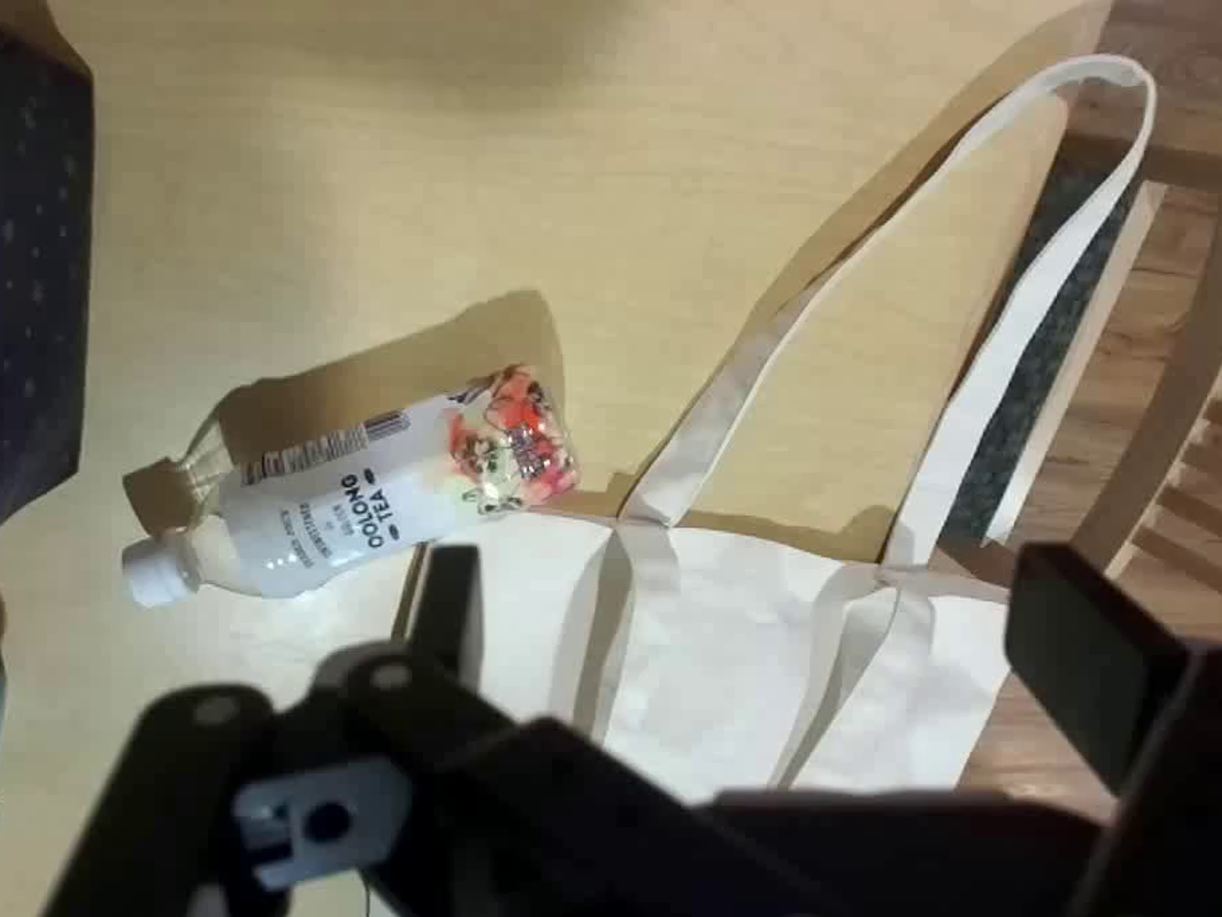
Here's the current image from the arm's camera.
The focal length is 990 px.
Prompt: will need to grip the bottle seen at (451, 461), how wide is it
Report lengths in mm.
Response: Looks like 59 millimetres.

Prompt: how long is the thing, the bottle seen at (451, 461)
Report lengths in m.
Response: Roughly 0.206 metres.

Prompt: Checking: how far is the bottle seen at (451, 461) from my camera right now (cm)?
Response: It's roughly 44.3 centimetres from the lens.

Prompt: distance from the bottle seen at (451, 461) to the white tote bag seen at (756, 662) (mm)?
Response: About 241 millimetres.

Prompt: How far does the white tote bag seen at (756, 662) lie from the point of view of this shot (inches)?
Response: The white tote bag seen at (756, 662) sits about 22.8 inches away.

